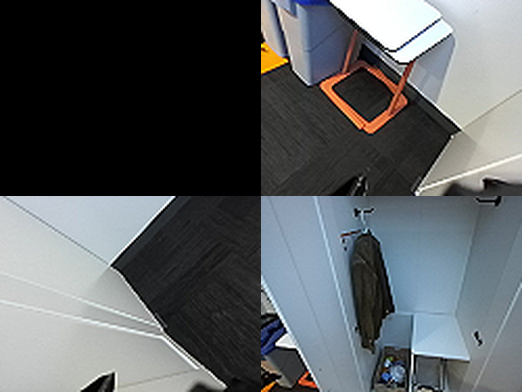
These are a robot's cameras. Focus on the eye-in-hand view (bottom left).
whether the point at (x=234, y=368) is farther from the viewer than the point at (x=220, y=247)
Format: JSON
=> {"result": false}
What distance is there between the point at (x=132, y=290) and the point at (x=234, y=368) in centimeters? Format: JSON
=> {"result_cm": 68.2}
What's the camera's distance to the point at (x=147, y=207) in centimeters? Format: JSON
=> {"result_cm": 113.1}
